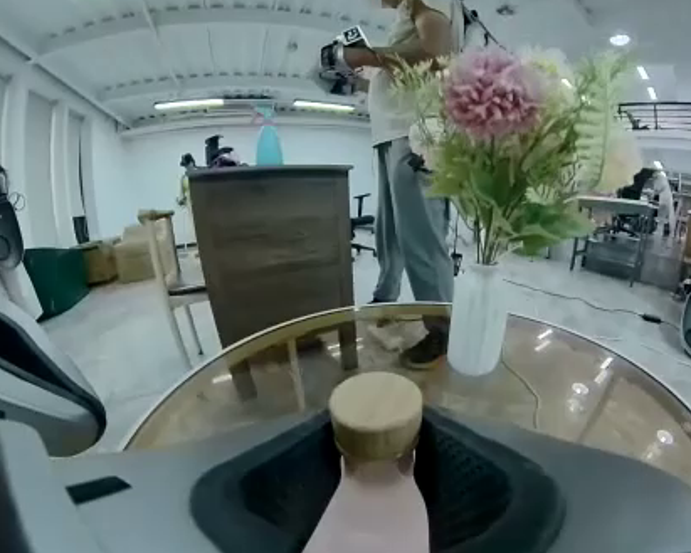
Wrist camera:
[request] Locate the wooden cabinet and estimate the distance from the camera (inches).
[reply] <278, 252>, 29.9 inches
[request] Say the depth of pixel <358, 269>.
[reply] 94.6 inches
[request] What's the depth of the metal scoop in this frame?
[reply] The camera can't see the metal scoop from here.
[request] Depth comparison between pixel <224, 121> and pixel <360, 256>: which is farther?
[reply] Pixel <224, 121>
